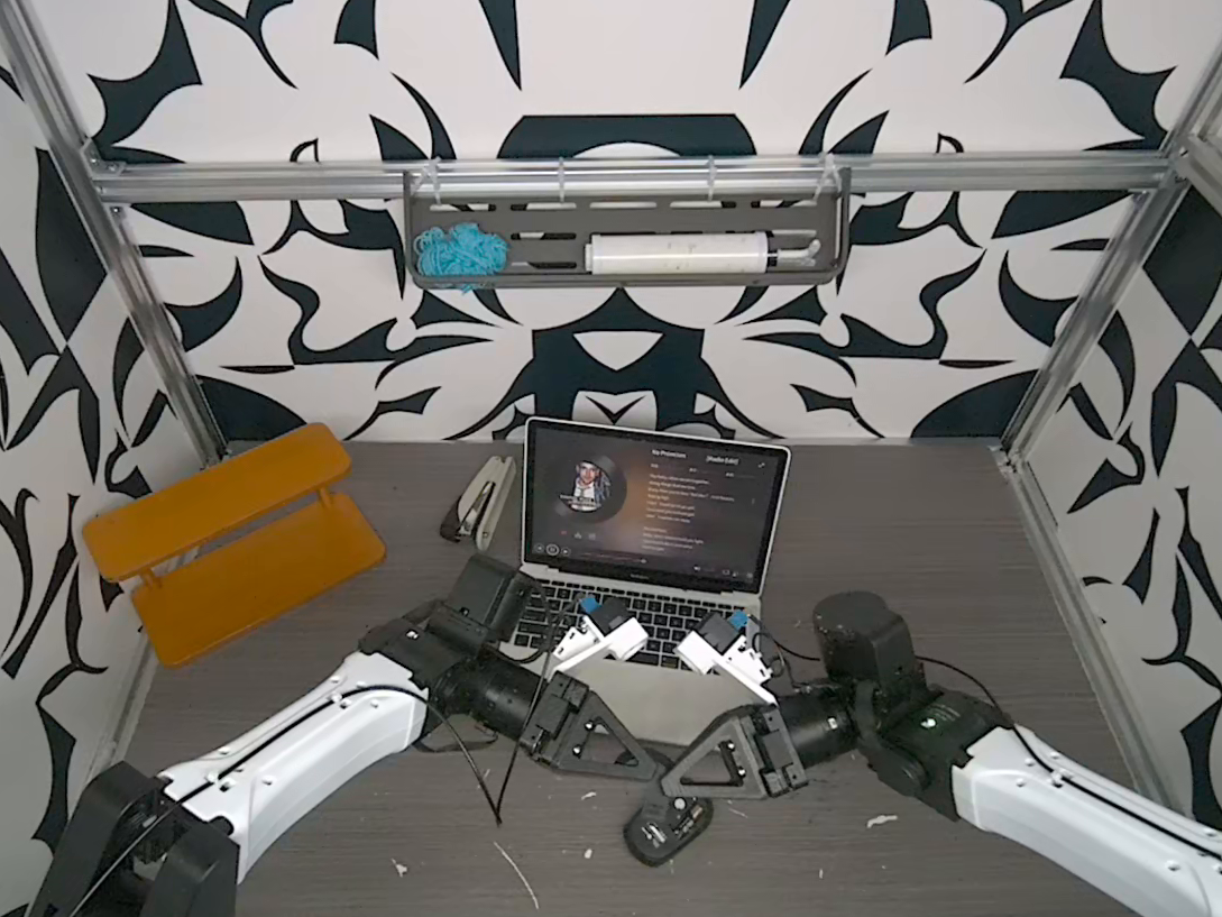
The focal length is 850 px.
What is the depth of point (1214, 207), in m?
0.856
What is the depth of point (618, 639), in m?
0.700
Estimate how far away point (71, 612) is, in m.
0.943
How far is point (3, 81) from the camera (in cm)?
82.9
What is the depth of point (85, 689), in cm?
96.1
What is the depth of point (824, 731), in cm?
65.8
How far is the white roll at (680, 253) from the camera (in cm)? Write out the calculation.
Opposite edges: (585, 253), (775, 253)
Physical span ≈ 20.4 cm
Span in the image = 775 - 585 = 190 px
Distance = focal length * physical span / span in the image = 850 * 20.4 / 190 = 91.3 cm
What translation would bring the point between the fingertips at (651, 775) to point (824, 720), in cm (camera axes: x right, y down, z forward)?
13.3, -4.6, -1.2
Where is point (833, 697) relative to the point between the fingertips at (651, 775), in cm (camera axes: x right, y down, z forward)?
14.3, -6.2, -0.2
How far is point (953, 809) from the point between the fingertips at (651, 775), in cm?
21.8
